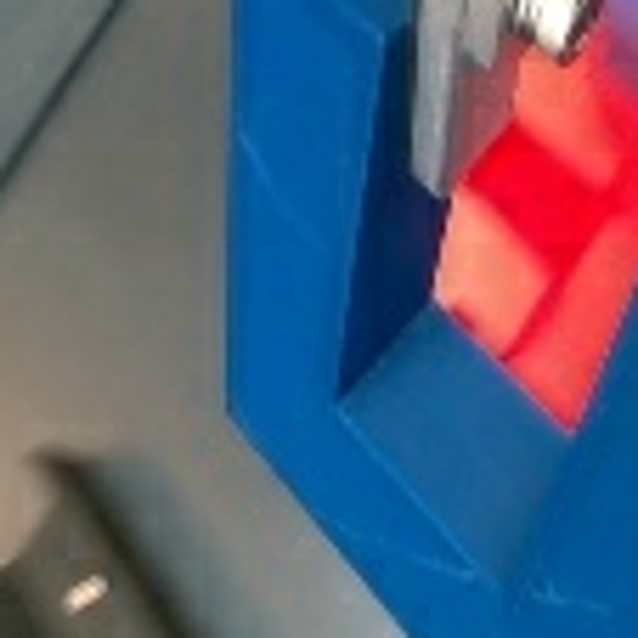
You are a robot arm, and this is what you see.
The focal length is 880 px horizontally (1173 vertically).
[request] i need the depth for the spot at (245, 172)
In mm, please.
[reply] It's about 159 mm away.
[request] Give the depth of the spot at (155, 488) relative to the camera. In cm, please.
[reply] I'd say 49.3 cm.
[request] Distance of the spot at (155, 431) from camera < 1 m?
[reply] Yep
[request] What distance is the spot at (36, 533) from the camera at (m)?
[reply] Approximately 0.505 m.
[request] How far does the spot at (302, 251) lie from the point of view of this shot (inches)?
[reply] Roughly 6.2 in from the viewpoint.
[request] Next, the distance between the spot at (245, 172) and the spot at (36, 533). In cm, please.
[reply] Somewhere around 39.2 cm.
